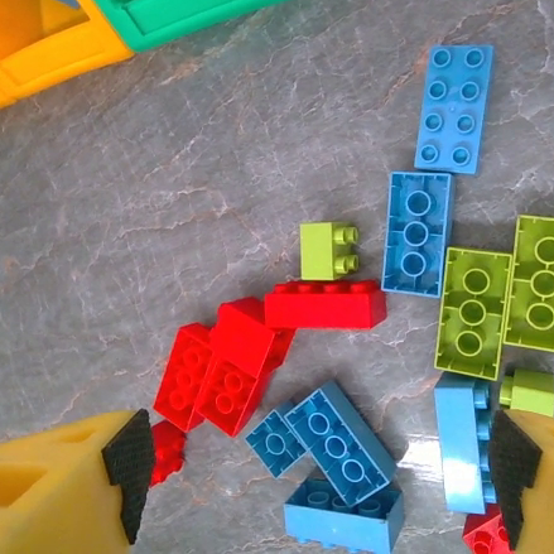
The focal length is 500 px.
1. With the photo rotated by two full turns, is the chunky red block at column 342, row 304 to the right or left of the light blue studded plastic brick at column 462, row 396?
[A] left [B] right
[A] left
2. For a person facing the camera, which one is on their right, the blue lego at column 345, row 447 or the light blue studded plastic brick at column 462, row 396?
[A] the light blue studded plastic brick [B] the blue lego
[B] the blue lego
